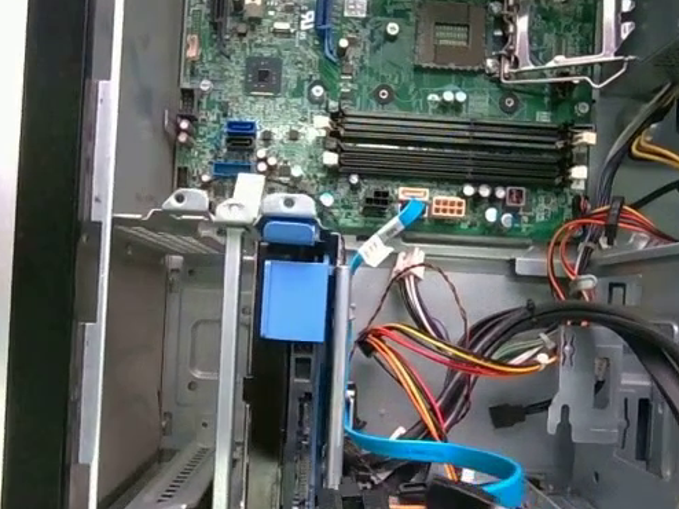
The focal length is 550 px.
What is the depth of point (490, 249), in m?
0.333
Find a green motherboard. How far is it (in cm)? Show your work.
Location: (400, 48)
Endpoints: (184, 96), (592, 103)
Size in pixels = sqrt((592 - 184)^2 + (103 - 96)^2) = 408 px
Real size ≈ 24.2 cm
Distance from the camera = focal length * real size / size in pixels = 550 * 24.2 / 408 = 32.6 cm
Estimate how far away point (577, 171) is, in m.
0.303
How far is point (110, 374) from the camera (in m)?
0.240
